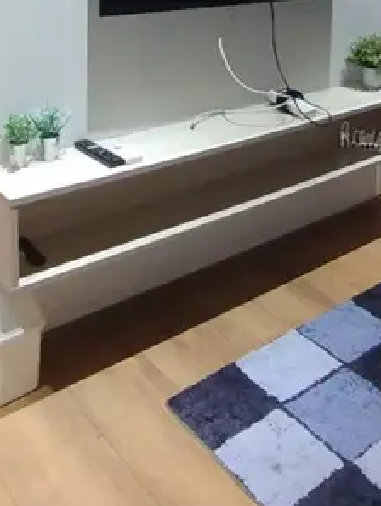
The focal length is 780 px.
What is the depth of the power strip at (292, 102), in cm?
281.2
